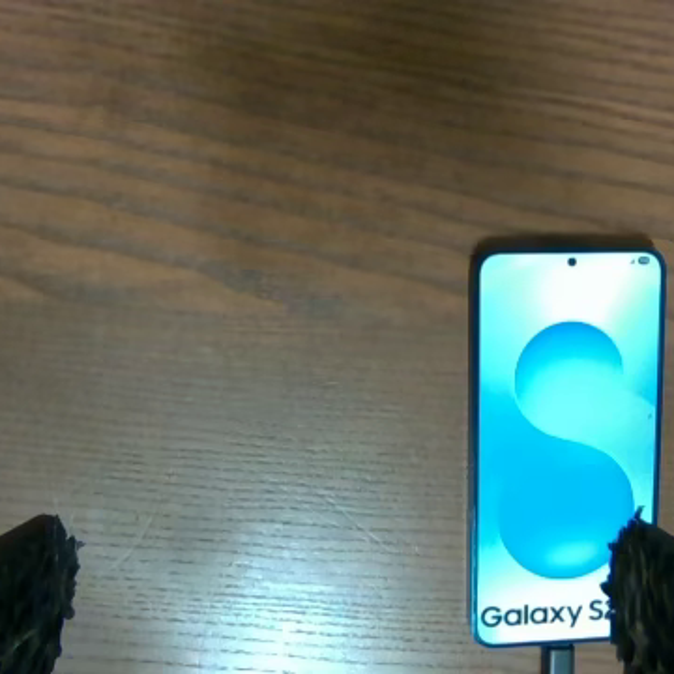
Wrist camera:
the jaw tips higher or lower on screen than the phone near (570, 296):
Lower.
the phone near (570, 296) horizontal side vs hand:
Right.
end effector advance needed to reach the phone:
0.142 meters.
